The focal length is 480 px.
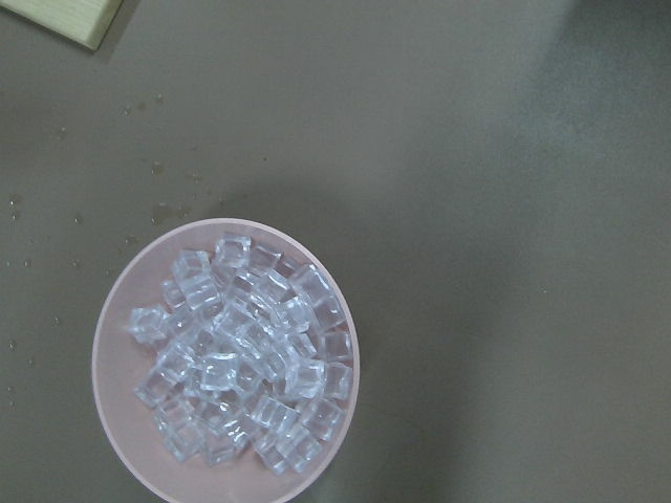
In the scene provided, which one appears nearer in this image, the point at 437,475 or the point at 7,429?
the point at 437,475

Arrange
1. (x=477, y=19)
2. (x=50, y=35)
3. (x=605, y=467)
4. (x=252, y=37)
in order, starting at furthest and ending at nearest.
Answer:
1. (x=50, y=35)
2. (x=252, y=37)
3. (x=477, y=19)
4. (x=605, y=467)

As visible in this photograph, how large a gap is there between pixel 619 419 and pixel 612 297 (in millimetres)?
89

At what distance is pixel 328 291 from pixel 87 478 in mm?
314

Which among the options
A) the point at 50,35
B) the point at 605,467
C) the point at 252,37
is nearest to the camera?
the point at 605,467

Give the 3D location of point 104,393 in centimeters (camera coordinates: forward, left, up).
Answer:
(35.3, 16.9, -10.5)

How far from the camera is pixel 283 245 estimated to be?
35.2cm

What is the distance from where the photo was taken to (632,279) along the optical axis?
36.0 centimetres

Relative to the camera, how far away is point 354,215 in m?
0.417

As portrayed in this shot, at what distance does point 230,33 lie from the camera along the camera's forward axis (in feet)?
1.537

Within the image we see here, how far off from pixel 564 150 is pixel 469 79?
97 millimetres

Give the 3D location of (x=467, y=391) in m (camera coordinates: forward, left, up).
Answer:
(0.379, -0.102, -0.111)

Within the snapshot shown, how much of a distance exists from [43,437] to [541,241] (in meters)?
0.491

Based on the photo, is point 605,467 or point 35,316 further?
point 35,316

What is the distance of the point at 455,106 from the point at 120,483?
1.476ft

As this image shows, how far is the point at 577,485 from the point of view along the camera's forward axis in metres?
0.353

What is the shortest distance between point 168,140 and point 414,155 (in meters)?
0.239

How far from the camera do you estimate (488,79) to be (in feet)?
1.319

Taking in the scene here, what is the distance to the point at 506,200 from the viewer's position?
0.388m

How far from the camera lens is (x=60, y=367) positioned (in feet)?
1.551

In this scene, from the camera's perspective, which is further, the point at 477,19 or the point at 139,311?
the point at 477,19

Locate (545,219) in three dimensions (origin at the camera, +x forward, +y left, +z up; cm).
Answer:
(37.9, -16.3, 2.4)

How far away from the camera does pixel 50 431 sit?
1.534ft
